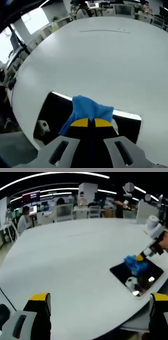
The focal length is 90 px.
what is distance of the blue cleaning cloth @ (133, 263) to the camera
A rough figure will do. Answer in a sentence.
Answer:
That's 0.32 metres.
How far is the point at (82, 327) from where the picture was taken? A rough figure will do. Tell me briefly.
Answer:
0.16 metres from the camera.
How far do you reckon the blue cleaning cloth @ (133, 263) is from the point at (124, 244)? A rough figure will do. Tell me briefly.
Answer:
Estimated: 0.22 metres.
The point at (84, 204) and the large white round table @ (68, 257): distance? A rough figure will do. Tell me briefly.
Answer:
Somewhere around 3.98 metres.
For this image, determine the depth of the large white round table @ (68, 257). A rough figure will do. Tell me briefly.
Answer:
0.41 metres, roughly.
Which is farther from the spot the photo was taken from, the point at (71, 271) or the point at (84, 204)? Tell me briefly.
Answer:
The point at (84, 204), by depth.
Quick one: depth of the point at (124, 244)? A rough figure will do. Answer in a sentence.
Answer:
It's roughly 0.51 metres from the lens.
